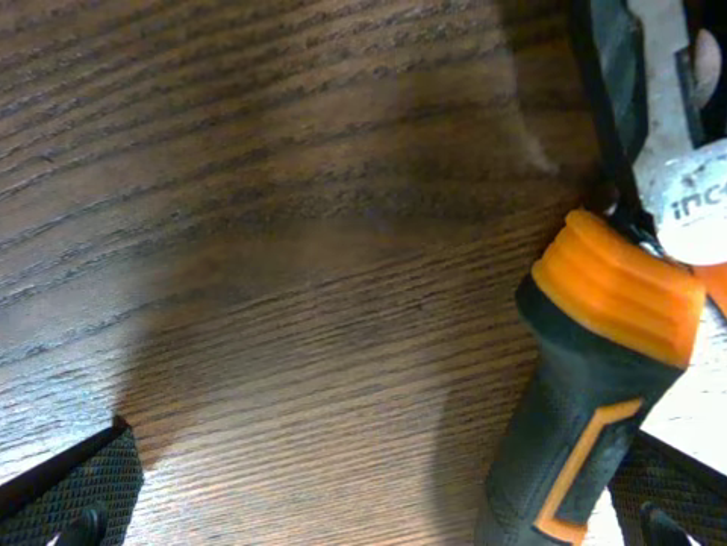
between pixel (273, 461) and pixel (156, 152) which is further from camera pixel (273, 461)
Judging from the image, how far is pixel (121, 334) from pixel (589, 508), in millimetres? 83
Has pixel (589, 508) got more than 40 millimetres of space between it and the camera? yes
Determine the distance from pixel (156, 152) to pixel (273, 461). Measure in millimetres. 63
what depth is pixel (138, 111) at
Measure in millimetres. 69
